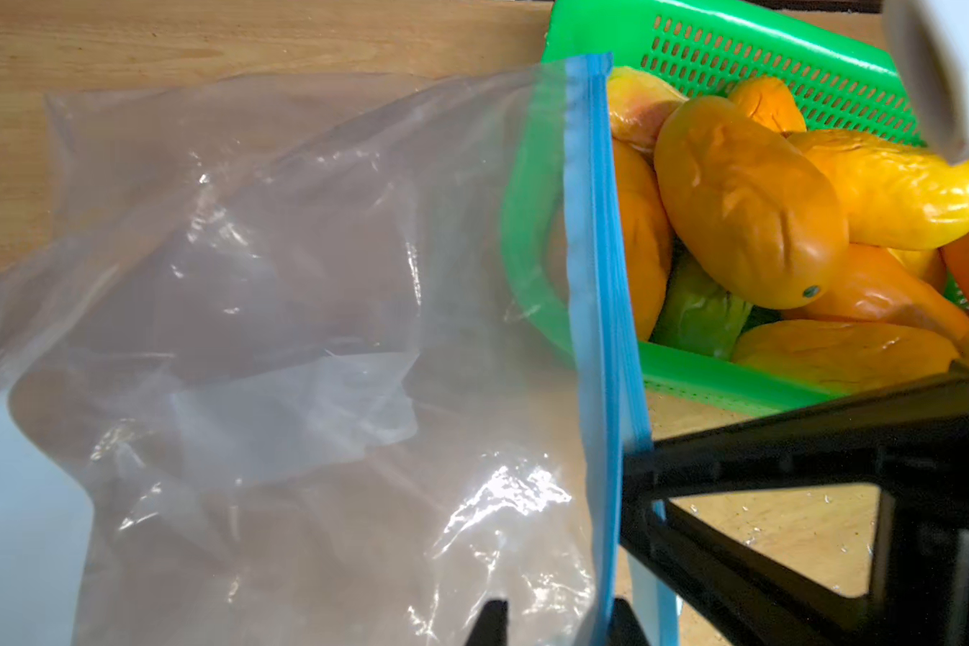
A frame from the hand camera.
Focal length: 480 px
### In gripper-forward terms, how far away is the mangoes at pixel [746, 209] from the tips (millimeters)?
171 millimeters

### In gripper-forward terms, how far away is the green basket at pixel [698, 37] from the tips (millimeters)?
319 millimeters

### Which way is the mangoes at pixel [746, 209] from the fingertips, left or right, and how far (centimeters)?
9.5 centimeters right

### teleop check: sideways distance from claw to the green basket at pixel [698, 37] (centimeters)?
10.3 centimeters right

